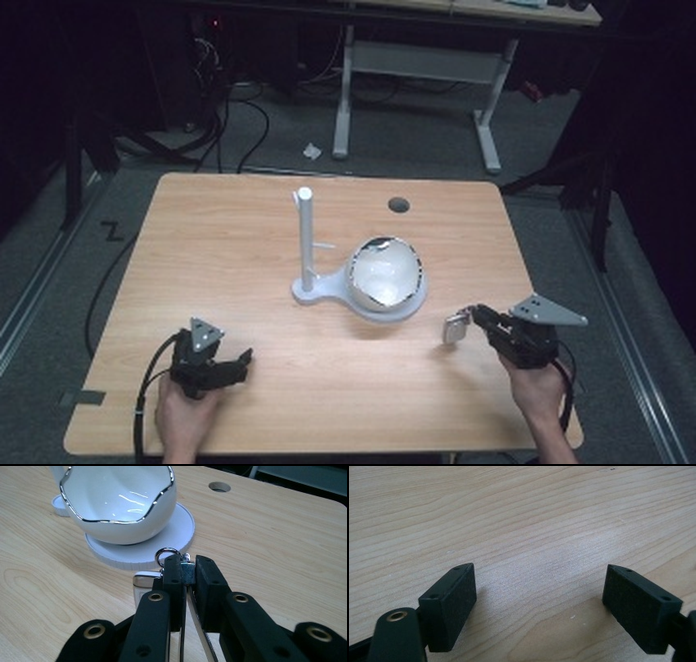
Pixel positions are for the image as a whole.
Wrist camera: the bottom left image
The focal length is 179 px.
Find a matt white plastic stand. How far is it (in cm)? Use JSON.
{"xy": [180, 530], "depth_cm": 27.0}
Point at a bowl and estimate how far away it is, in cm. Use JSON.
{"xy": [118, 506], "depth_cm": 25.9}
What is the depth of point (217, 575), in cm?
8.4
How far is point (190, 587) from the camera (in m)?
0.102
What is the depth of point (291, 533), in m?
0.301
